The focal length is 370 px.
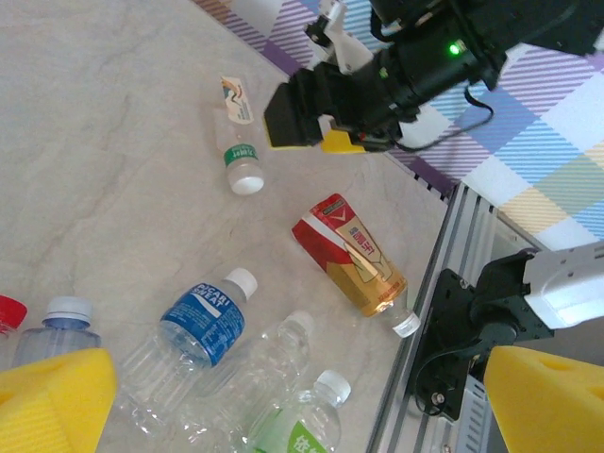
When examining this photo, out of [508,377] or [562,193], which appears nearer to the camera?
[508,377]

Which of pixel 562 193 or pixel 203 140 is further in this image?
pixel 562 193

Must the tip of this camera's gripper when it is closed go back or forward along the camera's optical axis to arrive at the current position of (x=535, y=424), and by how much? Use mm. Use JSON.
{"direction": "back", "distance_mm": 17}

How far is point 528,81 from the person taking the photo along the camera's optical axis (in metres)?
0.534

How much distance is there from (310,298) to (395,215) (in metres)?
0.213

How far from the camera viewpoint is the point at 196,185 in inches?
17.45

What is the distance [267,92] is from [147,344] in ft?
1.350

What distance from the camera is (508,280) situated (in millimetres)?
378

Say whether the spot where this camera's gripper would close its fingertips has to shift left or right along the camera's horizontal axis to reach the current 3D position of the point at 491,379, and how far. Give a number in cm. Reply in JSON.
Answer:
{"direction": "right", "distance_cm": 4.7}

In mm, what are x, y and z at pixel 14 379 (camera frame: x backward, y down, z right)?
(-73, 30, -56)

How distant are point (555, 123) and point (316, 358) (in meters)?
0.498

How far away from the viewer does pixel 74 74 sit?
448mm

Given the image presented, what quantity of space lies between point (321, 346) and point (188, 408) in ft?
0.498

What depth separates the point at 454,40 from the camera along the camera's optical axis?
0.814 feet

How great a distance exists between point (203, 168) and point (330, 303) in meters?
0.227

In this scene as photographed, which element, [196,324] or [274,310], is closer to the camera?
[196,324]

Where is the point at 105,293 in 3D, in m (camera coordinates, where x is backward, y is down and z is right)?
(-0.345, 0.061, -0.179)

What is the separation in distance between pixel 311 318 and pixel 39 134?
1.152ft

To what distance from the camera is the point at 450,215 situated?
24.46 inches

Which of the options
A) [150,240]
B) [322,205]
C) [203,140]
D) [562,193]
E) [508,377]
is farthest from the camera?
[562,193]

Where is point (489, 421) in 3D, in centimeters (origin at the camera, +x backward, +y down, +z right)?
(-45.3, 23.9, 23.8)

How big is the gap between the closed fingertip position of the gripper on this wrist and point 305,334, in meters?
0.296

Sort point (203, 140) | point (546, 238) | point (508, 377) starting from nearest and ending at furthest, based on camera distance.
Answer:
point (508, 377) → point (203, 140) → point (546, 238)

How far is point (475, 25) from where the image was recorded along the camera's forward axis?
23.5 centimetres

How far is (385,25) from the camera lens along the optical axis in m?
0.274

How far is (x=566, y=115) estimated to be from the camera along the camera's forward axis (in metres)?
0.539

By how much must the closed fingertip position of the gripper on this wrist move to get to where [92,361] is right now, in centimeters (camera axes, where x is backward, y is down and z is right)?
(0.9, -0.5, -4.7)
